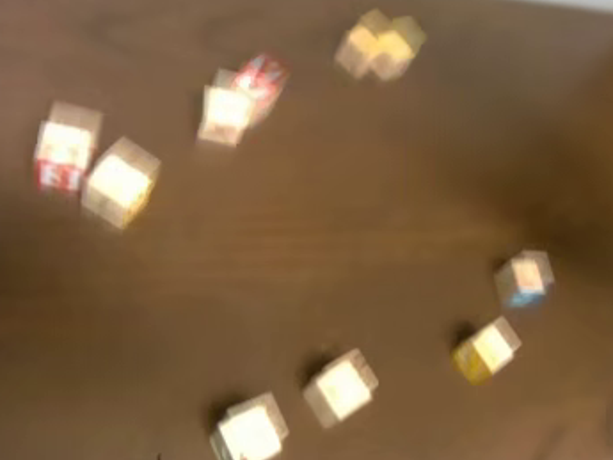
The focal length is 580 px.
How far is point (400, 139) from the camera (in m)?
0.57
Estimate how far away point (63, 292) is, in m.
0.36
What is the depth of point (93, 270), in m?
0.38
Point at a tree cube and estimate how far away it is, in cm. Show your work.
Position in the image: (119, 185)
Edge pixels: (94, 167), (147, 197)
Size in the image = sqrt((147 - 94)^2 + (197 - 167)^2) = 61 px
Actual size ≈ 3.7 cm
Distance = focal length * actual size / size in the image = 580 * 3.7 / 61 = 35.2 cm
